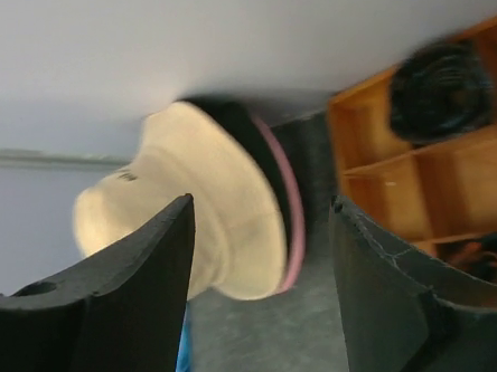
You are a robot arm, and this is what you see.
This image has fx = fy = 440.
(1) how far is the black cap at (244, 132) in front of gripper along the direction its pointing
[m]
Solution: Roughly 0.233 metres
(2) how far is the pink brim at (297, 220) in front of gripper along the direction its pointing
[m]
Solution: Roughly 0.162 metres
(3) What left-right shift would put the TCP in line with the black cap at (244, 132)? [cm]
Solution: Left 2.0 centimetres
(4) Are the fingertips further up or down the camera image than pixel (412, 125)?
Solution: Down
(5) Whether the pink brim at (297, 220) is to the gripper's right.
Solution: Yes
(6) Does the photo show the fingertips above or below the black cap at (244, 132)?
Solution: Below
